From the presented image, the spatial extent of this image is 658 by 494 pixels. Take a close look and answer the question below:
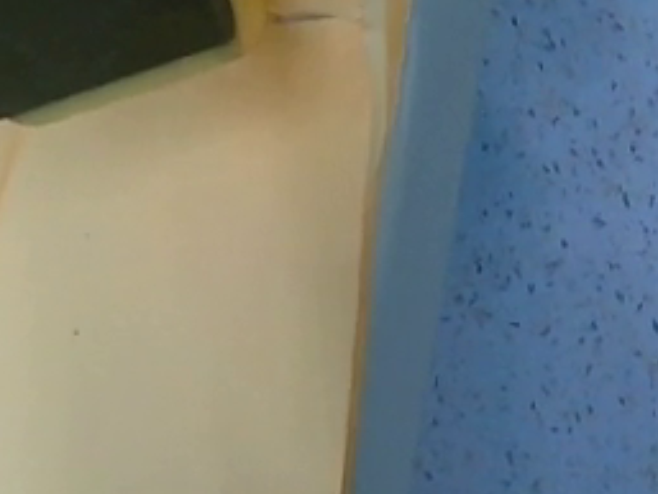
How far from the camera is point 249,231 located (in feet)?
0.465

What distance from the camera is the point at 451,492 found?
0.227 meters

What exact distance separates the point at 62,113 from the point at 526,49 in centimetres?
15.1

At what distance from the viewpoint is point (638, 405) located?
0.256 m

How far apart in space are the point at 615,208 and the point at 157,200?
0.149 meters

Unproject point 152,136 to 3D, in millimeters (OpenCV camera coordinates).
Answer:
(-27, -17, 153)

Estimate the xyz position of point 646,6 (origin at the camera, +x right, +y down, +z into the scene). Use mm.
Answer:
(87, -66, 276)

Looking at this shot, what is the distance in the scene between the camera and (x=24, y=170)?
168 millimetres

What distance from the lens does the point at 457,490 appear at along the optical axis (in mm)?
228

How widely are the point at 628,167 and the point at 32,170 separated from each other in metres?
0.162

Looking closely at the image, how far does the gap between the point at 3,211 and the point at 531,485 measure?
13.9cm

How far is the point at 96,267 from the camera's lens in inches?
6.16

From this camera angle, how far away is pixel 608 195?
26.1 cm

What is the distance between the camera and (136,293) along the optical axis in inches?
5.97

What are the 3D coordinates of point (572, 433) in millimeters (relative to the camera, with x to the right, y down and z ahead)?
(60, 46, 246)

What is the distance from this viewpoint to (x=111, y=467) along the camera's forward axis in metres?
0.149
